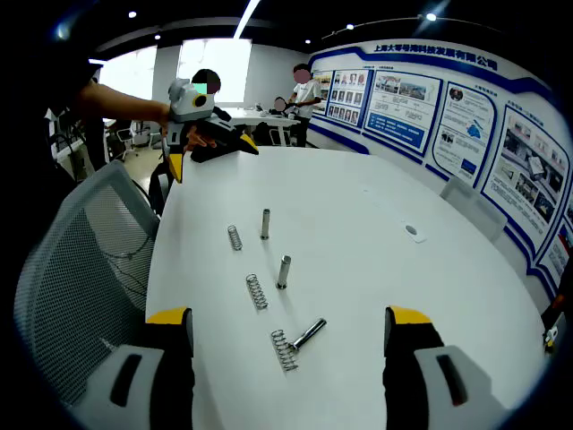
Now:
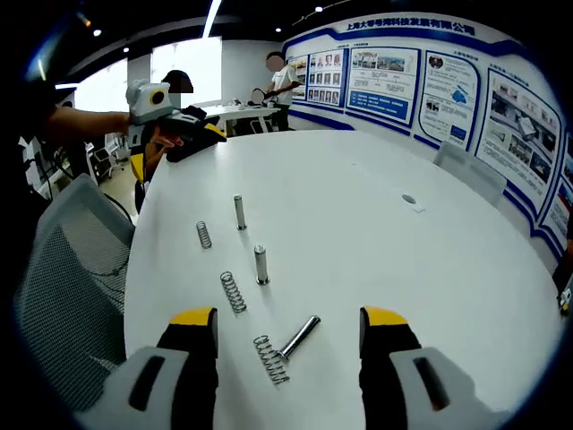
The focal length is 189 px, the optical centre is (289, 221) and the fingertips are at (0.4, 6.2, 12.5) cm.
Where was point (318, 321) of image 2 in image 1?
[324, 323]
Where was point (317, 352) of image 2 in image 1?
[321, 348]
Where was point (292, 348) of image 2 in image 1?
[302, 342]
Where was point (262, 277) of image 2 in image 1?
[281, 282]
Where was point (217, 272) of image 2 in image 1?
[243, 274]
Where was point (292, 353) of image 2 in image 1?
[301, 346]
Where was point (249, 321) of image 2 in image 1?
[268, 317]
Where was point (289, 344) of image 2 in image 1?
[300, 338]
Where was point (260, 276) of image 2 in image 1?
[279, 281]
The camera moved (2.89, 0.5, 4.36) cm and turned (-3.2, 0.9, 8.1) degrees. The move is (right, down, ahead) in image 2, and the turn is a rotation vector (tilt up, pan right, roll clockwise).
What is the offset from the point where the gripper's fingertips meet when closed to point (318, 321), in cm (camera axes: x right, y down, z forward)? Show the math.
Match in image 1: (324, 323)
Lens distortion: too large to triangulate
Estimated depth ≈ 17.7 cm
Right of the camera ≈ 3.0 cm
Down from the camera ≈ 10.5 cm
Offset = (right, down, depth) - fingertips = (3.0, 10.5, 17.7) - (0.4, 6.2, 12.5) = (2.6, 4.3, 5.2) cm
Between the fingers? no
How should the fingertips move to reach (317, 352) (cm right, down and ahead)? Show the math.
Match in image 1: (321, 348)
Lens distortion: large, but it mostly cancels out here
Without the rotation = (321, 348) rotated by (3.2, -0.9, -8.1) degrees = (333, 328)
Parallax in y = 328 - 352 = -24 px
Pixels from centre = 328 - 221 = 107 px
Depth = (focal length · move down - pixels from centre · move ahead) / parallax = (189 · 0.5 - 107 · 4.36) / (-24) = (94.5 - 466.52) / (-24) = -372.02 / (-24) = 15.5 cm
Right of the camera ≈ 2.8 cm
Down from the camera ≈ 13.1 cm
Offset = (right, down, depth) - fingertips = (2.8, 13.1, 15.5) - (0.4, 6.2, 12.5) = (2.4, 6.9, 3.0) cm
Between the fingers? no
